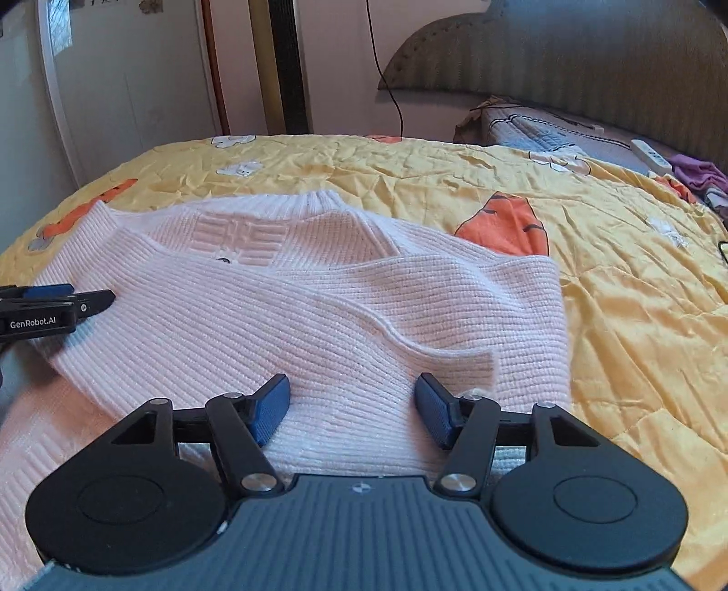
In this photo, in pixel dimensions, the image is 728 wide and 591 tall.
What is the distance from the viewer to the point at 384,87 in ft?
3.453

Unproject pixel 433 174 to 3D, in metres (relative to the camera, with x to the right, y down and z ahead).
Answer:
(0.088, -0.151, 0.371)

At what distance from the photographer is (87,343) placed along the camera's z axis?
0.542 ft

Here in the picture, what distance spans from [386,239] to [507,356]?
0.119 m

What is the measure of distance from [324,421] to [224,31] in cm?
159.1

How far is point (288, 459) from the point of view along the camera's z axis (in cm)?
11.4

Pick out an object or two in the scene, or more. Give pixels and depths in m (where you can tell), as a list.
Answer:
- sweater (282, 309): 0.184 m
- white power strip (651, 157)

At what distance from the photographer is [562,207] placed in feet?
1.031

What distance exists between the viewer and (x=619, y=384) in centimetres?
14.3

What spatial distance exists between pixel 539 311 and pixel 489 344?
41 millimetres

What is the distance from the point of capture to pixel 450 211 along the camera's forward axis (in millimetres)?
297

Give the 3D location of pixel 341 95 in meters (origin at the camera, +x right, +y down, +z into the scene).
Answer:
(-0.063, -0.791, 1.114)

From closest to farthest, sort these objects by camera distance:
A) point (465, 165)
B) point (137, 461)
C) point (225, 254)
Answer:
point (137, 461) → point (225, 254) → point (465, 165)

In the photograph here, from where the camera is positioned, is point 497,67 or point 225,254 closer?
point 225,254

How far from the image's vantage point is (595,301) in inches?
7.80

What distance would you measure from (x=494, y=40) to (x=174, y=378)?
1274mm

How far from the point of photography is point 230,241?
26.6cm

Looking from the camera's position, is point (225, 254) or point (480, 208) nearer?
point (225, 254)
